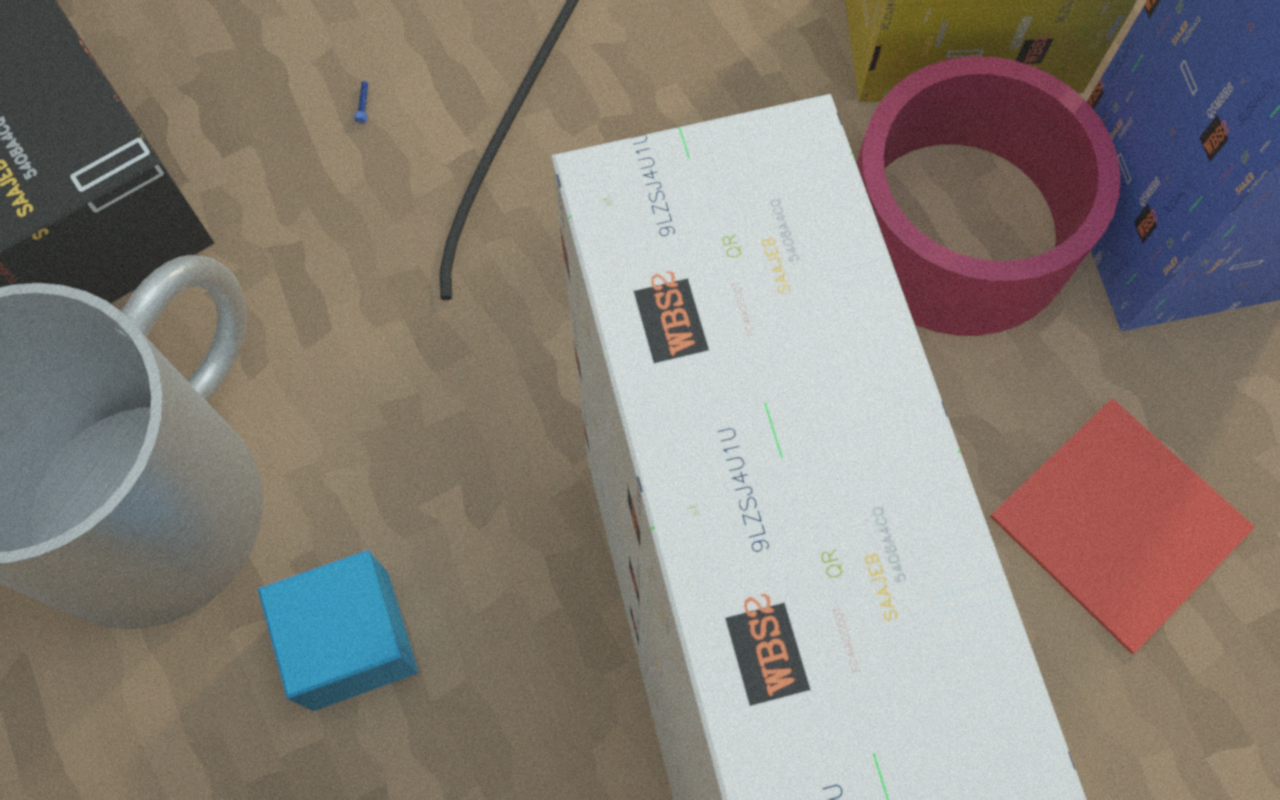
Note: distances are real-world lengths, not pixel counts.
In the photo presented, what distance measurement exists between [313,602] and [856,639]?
0.751 ft

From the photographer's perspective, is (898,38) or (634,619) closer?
(634,619)

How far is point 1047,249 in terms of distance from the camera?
1.582 feet

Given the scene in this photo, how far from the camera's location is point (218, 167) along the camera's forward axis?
494mm

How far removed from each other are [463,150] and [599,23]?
3.20 inches

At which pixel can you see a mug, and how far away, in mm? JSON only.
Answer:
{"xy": [97, 439], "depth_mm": 450}

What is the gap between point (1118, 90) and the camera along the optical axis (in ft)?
1.430

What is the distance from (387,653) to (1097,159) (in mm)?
297

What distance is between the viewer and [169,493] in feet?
1.195

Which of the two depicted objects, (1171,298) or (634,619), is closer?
(634,619)

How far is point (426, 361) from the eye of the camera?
0.465m

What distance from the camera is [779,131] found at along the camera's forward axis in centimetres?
25.5

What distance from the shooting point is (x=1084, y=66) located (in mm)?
488

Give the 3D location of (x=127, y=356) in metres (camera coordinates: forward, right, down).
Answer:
(0.405, -0.167, -0.014)

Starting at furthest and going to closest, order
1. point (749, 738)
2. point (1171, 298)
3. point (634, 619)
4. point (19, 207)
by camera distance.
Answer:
point (1171, 298)
point (19, 207)
point (634, 619)
point (749, 738)

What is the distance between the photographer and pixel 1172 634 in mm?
431

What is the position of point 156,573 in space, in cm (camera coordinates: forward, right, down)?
(38.8, -15.1, 5.4)

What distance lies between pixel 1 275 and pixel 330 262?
4.47 inches
